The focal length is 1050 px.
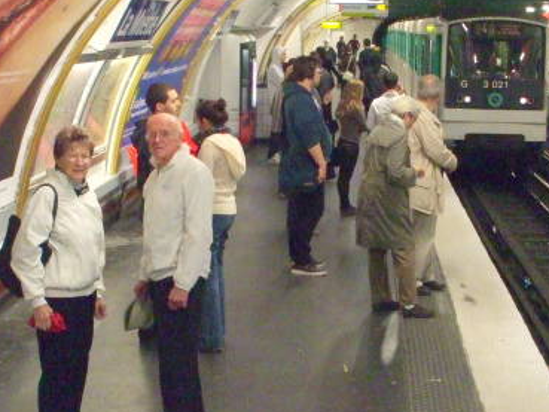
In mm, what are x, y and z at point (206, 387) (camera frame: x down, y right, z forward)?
(954, -357, 5556)

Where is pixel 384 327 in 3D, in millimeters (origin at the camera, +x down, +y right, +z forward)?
(777, 703, 6650)

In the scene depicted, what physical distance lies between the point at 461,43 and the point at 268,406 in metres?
11.7

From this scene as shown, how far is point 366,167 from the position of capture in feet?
22.4

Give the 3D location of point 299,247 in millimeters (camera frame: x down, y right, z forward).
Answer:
(320, 197, 8074)

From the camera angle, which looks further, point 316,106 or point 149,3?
point 149,3

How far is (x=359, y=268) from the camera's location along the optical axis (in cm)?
833

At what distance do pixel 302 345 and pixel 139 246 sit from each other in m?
3.02

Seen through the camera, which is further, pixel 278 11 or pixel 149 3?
pixel 278 11

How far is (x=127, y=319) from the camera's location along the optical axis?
5.25 m

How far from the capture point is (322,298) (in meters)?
7.38

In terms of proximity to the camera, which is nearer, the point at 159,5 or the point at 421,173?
the point at 421,173

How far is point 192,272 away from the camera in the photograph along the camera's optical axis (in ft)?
14.4

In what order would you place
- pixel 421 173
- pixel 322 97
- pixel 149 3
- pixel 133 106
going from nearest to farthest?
pixel 421 173, pixel 149 3, pixel 133 106, pixel 322 97

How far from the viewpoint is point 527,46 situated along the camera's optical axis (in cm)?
1593

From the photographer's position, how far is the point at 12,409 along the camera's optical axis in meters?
5.19

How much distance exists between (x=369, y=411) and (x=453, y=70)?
11364mm

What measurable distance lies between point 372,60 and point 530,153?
3.12 m

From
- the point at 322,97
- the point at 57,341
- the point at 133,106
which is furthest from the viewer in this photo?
the point at 322,97

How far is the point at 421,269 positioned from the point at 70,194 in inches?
140

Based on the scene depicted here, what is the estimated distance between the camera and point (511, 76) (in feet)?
52.2

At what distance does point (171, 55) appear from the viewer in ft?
38.1

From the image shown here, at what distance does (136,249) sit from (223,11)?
4.93 m
